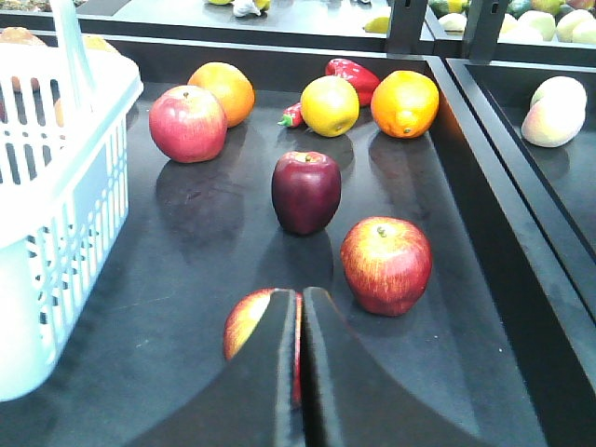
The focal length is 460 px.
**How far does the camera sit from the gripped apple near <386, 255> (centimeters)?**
36.5 cm

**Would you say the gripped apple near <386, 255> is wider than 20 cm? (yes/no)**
no

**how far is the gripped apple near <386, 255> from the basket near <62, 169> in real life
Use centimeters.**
23.5 cm

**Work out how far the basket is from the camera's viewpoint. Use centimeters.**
26.7 cm

